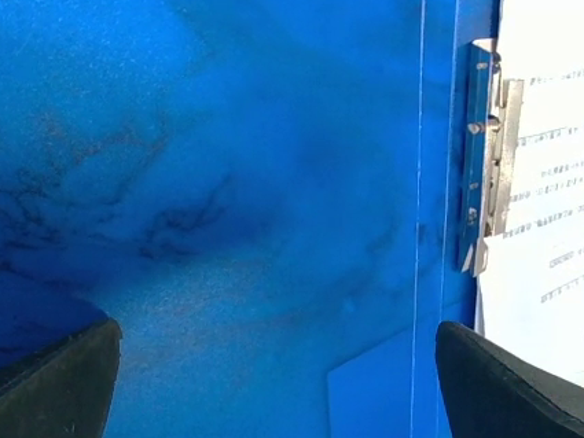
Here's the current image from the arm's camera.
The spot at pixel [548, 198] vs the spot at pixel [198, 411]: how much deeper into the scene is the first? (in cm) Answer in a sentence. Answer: The difference in camera distance, the spot at pixel [548, 198] minus the spot at pixel [198, 411], is 10.0 centimeters.
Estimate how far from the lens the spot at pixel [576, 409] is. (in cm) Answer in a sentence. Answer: Seen from the camera, the spot at pixel [576, 409] lies at a depth of 8.2 centimeters.
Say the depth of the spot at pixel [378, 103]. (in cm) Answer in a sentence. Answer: The estimated depth of the spot at pixel [378, 103] from the camera is 19.3 centimeters.
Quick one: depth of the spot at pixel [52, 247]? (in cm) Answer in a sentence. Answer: The scene depth at the spot at pixel [52, 247] is 13.8 centimeters.
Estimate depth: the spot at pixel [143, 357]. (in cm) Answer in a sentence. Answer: In camera coordinates, the spot at pixel [143, 357] has a depth of 16.1 centimeters.
